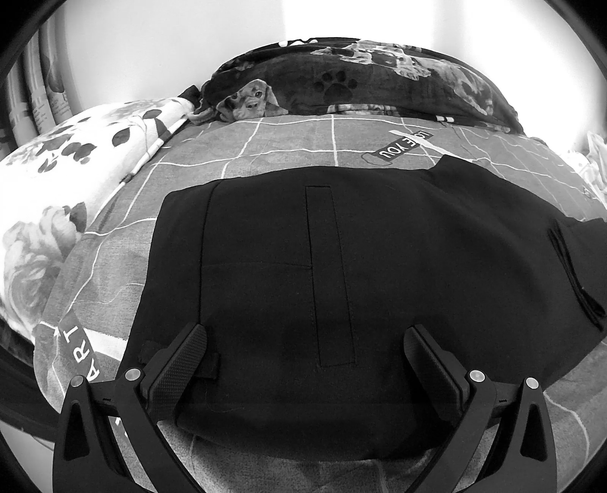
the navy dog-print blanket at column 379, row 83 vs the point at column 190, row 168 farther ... the navy dog-print blanket at column 379, row 83
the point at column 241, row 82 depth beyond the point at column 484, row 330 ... 0.274 metres
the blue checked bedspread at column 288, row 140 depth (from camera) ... 0.296 metres
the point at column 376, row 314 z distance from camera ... 0.110 metres
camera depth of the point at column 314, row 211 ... 0.142 metres
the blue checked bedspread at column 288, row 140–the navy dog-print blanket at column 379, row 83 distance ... 0.226 metres
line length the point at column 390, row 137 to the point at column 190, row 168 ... 0.281 metres
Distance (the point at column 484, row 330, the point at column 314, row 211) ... 0.128 metres
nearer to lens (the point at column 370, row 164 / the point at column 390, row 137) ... the point at column 370, row 164
